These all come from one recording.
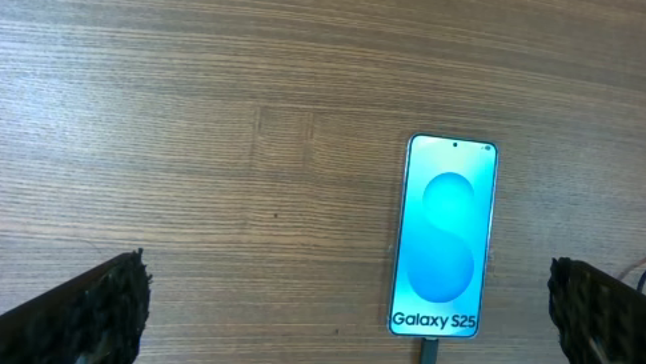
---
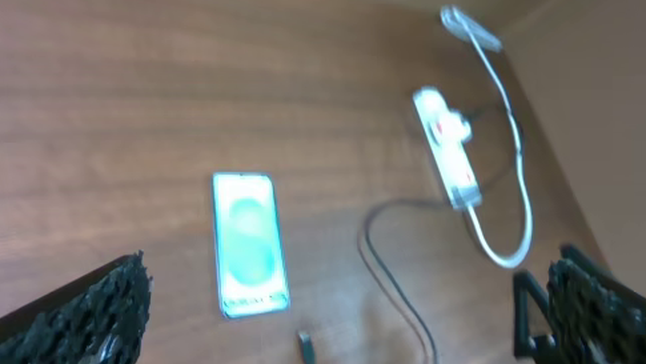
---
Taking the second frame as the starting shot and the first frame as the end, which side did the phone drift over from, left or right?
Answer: Left
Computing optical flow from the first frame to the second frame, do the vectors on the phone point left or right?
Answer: Left
